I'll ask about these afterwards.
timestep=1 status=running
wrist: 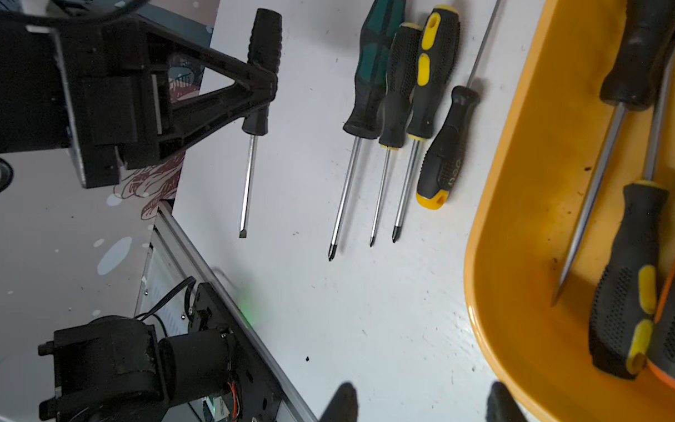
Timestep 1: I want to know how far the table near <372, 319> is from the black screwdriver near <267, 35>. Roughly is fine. 8 inches
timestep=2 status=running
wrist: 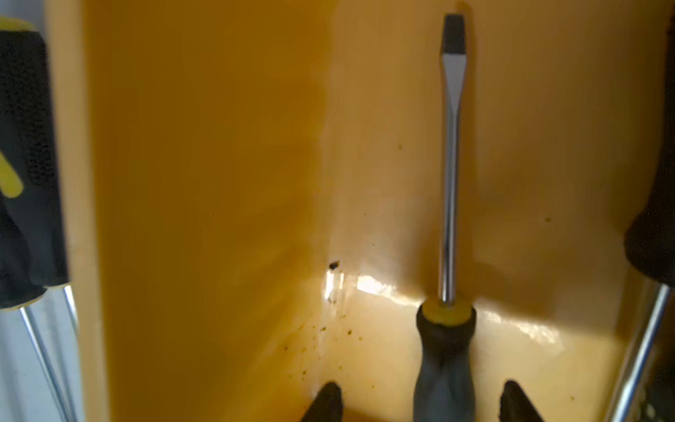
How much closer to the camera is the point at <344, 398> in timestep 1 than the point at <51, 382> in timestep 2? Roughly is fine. 4 inches
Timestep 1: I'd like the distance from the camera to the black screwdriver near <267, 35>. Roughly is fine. 9 inches
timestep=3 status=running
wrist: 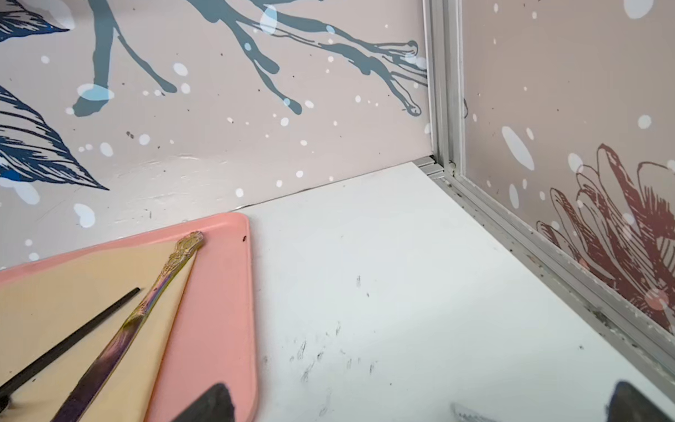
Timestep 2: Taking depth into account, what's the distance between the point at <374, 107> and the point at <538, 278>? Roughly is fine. 3 inches
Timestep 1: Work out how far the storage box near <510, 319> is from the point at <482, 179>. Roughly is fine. 3 inches
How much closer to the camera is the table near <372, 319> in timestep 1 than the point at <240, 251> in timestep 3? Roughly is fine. 5 inches
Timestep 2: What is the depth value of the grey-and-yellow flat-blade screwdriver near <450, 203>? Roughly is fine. 4 inches
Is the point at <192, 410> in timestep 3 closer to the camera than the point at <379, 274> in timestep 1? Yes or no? yes
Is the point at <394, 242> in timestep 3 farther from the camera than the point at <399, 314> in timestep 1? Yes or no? yes
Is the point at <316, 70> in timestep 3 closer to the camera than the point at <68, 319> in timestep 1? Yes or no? yes
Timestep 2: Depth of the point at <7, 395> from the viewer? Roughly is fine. 8 inches
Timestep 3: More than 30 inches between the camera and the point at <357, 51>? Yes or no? no
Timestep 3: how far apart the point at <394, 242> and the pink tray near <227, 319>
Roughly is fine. 6 inches
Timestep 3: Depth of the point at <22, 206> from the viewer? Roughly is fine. 20 inches
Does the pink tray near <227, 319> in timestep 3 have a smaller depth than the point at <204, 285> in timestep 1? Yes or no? yes
